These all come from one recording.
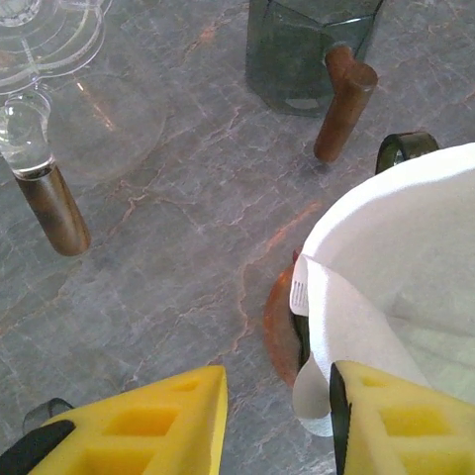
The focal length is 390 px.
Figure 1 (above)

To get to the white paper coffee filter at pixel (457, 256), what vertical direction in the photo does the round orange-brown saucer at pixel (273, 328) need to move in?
up

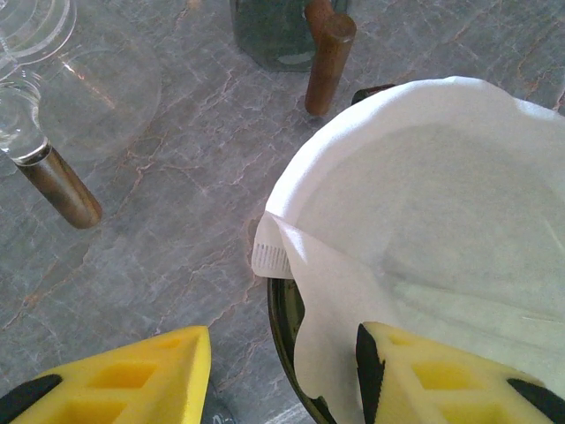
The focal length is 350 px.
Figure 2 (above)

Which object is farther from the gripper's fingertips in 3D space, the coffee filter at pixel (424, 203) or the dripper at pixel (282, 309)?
coffee filter

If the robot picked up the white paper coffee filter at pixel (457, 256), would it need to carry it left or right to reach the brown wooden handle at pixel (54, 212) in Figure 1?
left

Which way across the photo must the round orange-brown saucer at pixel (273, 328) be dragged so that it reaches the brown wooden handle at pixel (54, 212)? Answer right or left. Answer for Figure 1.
left

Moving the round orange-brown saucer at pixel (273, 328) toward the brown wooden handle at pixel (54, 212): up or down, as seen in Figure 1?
up

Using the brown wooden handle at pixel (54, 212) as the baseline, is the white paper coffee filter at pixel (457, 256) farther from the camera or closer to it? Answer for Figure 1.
closer

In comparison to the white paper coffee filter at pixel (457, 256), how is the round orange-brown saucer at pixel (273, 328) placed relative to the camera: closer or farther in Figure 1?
farther

